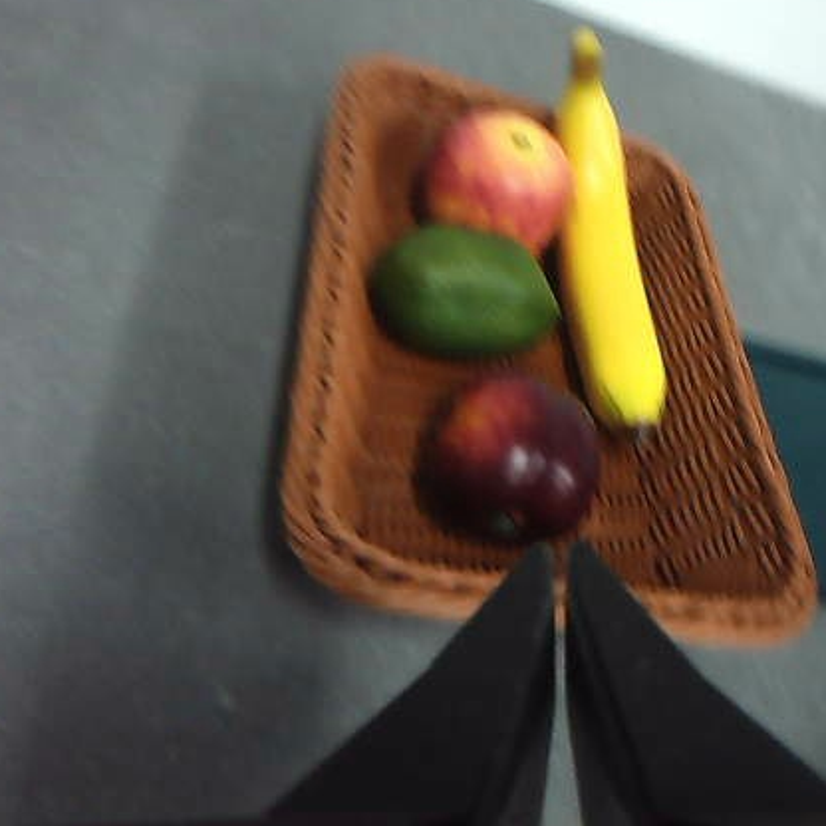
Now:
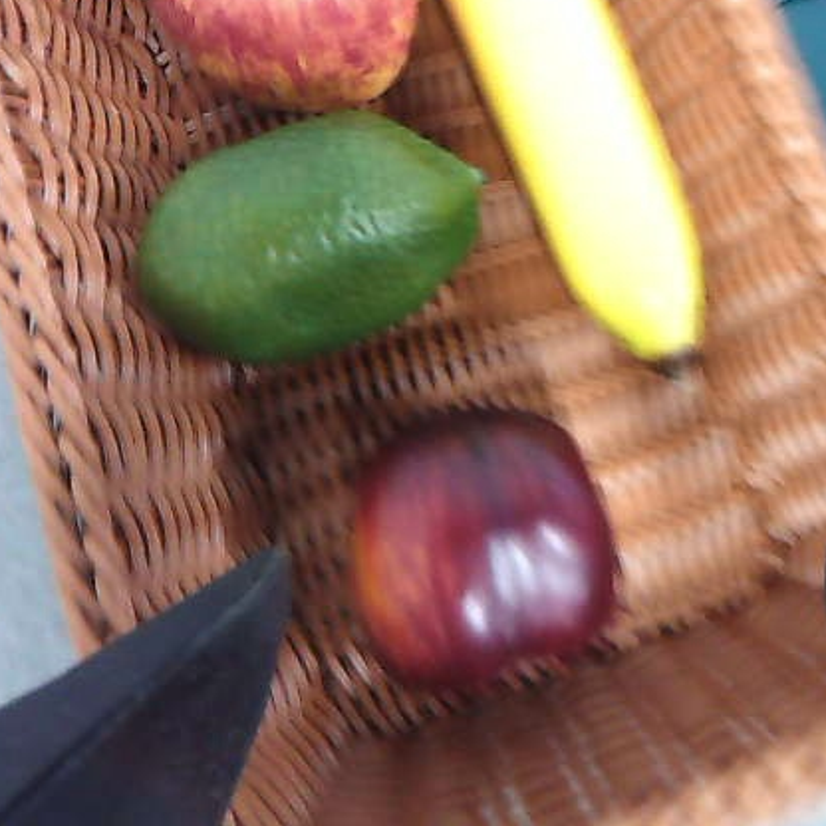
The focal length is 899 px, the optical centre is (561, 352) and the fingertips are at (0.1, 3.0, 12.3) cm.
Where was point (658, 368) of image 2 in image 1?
[628, 434]
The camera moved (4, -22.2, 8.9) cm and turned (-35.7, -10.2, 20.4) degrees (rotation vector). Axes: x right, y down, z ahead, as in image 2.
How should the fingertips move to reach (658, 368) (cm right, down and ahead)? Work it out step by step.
Same point in image 1: (628, 434)
Lens distortion: small
With the camera's turn undone = (628, 434) rotated by (35.7, 10.2, -20.4) degrees = (734, -244)
Shift in y = -244 − 368 = -612 px
Pixels from centre = -244 − 352 = -596 px
Depth = (focal length × move down − pixels from centre × move ahead) ÷ shift = (899 × (-22.2) − (-596) × 8.9) ÷ (-612) = (-19957.8 − (-5304.4)) ÷ (-612) = -14653.4 ÷ (-612) = 23.9 cm
Right of the camera = (x − centre x) × depth ÷ focal length = (658 − 561) × 23.9 ÷ 899 = 2.6 cm
Down from the camera = (y − centre y) × depth ÷ focal length = (368 − 352) × 23.9 ÷ 899 = 0.4 cm
Offset = (right, down, depth) − fingertips = (2.6, 0.4, 23.9) − (0.1, 3.0, 12.3) = (2.5, -2.6, 11.6) cm
If I closed now, would that point be between the fingertips? no
